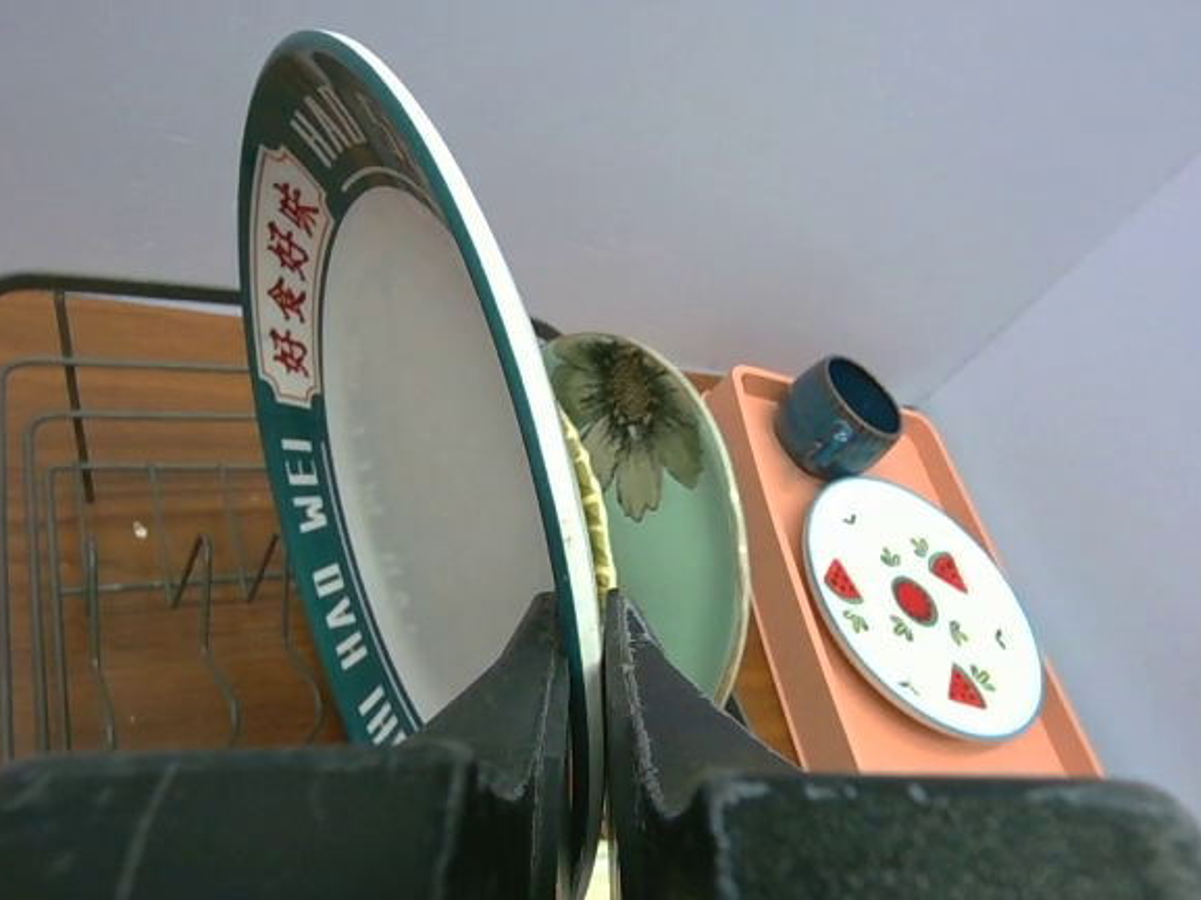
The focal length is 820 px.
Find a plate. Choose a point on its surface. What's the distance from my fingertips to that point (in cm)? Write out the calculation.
Where the fingertips would meet: at (589, 611), depth ≈ 14.9 cm
Plate: at (921, 609), depth ≈ 57.2 cm
Forward = object depth − fingertip depth = 57.2 − 14.9 = 42.3 cm
Right of the fingertips ≈ 22.8 cm
Down from the fingertips ≈ 5.0 cm
Total distance = √(forward² + right² + down²) = √(42.3² + 22.8² + 5.0²) = 48.3 cm
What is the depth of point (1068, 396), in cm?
68.9
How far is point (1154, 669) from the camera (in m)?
0.627
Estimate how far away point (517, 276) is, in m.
0.521
